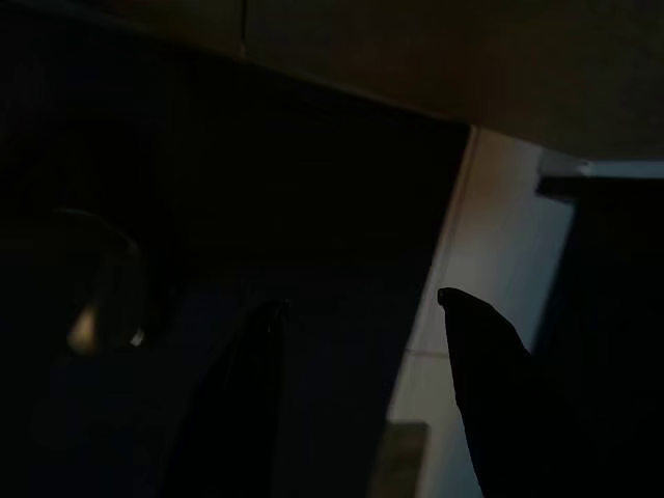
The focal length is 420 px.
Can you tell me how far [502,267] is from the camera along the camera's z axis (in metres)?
0.788

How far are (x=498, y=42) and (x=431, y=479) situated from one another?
0.834 meters

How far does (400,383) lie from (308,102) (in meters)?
0.522

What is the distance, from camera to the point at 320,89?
62.4 cm

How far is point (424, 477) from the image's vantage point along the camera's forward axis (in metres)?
0.839

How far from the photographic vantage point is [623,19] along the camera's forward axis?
0.231 m

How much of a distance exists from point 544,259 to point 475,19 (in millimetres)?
652

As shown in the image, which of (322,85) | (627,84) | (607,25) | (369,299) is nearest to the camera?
(607,25)

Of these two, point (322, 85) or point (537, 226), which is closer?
point (322, 85)

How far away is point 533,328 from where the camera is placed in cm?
83.5

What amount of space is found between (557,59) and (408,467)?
774 millimetres

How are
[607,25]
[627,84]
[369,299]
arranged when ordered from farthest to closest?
1. [369,299]
2. [627,84]
3. [607,25]

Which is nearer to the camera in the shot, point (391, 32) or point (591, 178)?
point (391, 32)

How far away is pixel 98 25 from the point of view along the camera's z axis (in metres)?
0.538

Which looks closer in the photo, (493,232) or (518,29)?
(518,29)

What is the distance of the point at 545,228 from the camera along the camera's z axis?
0.799 m

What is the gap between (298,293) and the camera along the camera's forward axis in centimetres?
68.8

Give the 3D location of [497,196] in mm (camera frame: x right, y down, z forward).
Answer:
(296, -88, 758)

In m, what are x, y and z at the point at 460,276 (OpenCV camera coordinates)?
(0.230, 0.058, 0.766)

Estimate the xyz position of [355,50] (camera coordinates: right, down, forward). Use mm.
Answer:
(19, -183, 391)

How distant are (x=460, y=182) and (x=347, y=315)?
1.000 feet

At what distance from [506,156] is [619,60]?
0.477m

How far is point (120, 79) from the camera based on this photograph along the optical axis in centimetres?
56.0
